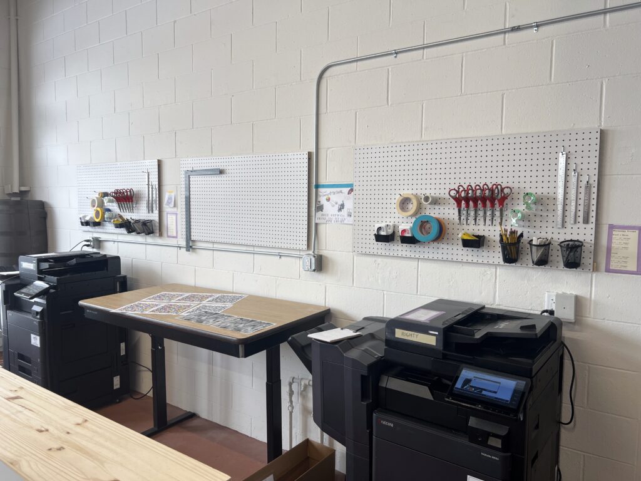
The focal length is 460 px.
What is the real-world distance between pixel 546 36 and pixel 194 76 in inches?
82.6

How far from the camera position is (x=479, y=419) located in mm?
1354

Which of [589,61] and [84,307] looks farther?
[84,307]

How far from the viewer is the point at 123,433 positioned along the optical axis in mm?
1225

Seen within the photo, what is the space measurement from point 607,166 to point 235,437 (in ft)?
8.19

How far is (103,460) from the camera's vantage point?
3.60ft

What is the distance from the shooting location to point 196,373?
10.4ft

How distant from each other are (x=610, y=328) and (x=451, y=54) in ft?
4.27

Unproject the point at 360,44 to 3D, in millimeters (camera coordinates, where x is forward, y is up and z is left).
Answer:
(2291, 971, -200)

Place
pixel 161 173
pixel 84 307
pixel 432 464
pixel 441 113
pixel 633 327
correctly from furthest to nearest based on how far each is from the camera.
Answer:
pixel 161 173 > pixel 84 307 > pixel 441 113 > pixel 633 327 > pixel 432 464

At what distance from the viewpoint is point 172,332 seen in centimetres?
218

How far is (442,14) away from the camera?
2.04 metres

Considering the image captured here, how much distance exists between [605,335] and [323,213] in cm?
139

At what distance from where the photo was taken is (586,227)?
69.2 inches

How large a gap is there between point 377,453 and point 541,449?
550mm

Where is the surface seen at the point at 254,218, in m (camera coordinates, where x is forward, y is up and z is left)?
(2.76, 0.13, 0.39)

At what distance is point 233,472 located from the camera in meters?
2.51

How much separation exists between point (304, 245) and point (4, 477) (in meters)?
1.69

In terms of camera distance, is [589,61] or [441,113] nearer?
[589,61]

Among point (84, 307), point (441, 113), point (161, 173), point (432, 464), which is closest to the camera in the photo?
point (432, 464)

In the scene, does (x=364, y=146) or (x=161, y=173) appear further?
(x=161, y=173)

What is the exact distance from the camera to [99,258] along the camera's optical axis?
318cm

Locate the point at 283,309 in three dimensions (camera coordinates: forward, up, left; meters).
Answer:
(2.44, -0.36, 0.19)
